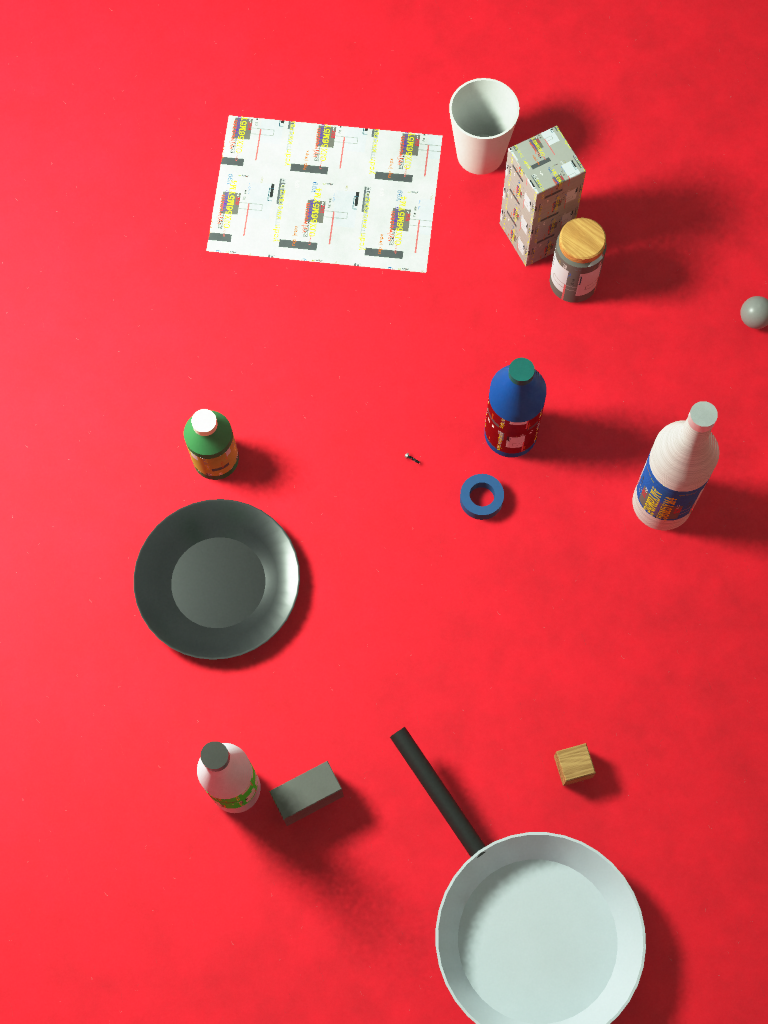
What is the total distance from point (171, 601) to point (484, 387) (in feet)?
1.607

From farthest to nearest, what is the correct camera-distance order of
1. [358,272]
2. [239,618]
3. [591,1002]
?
[358,272] → [239,618] → [591,1002]

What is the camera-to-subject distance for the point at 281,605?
200.7 cm

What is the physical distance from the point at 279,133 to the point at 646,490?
0.729 meters

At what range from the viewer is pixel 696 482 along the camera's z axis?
188.0cm

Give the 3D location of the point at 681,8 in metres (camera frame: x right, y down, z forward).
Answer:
(0.420, -0.711, 2.291)

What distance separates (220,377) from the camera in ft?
6.963

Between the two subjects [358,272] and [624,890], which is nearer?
[624,890]

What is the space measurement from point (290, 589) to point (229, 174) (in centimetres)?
60.2

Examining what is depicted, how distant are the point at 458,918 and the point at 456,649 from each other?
1.063 ft

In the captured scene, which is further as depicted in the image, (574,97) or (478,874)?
(574,97)

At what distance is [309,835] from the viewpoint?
76.18 inches

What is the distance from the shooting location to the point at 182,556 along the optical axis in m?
2.042

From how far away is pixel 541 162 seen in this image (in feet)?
6.550

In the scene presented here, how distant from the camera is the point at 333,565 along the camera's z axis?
80.31 inches

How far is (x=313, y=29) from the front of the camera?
228.8cm

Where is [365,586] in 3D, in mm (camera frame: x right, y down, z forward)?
(-23, 93, 2031)

